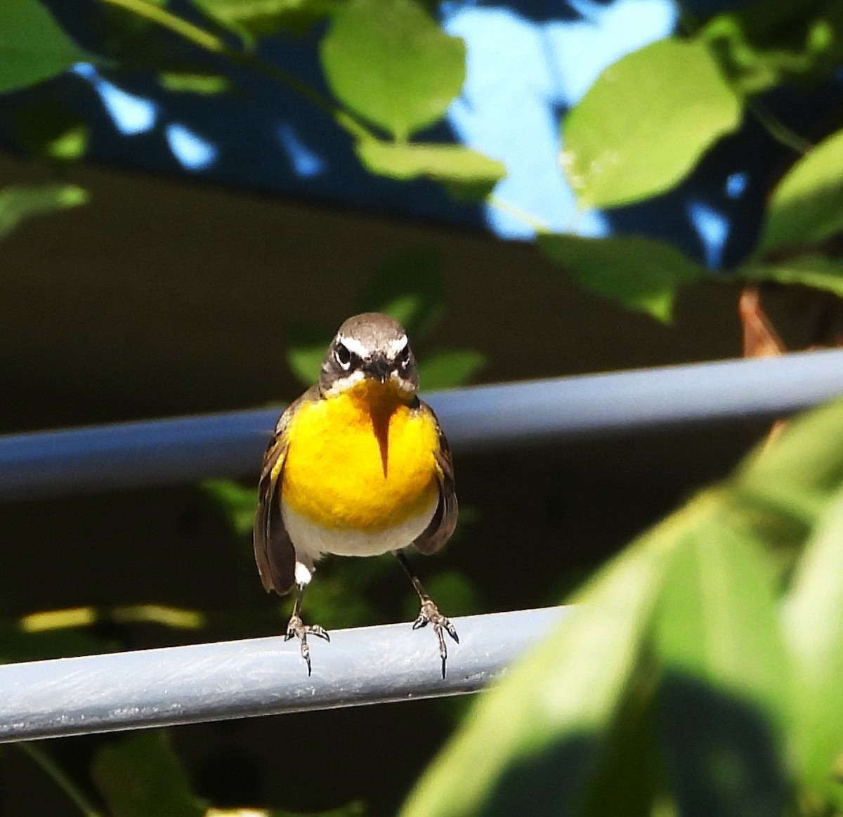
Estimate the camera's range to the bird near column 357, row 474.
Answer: The bird near column 357, row 474 sits about 22.8 inches away.
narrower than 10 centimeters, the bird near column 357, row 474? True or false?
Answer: True
